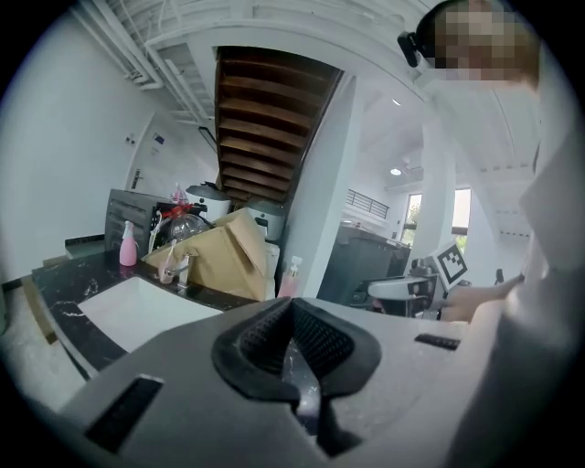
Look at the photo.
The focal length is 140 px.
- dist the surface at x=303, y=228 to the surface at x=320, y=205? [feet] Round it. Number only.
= 1
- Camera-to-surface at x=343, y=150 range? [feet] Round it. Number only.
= 3
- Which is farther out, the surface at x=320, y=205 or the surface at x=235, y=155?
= surface at x=235, y=155
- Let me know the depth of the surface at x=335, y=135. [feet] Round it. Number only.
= 3
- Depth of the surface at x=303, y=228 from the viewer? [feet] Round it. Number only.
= 4
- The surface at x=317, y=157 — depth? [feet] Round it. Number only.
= 5
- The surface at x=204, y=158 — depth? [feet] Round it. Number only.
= 10
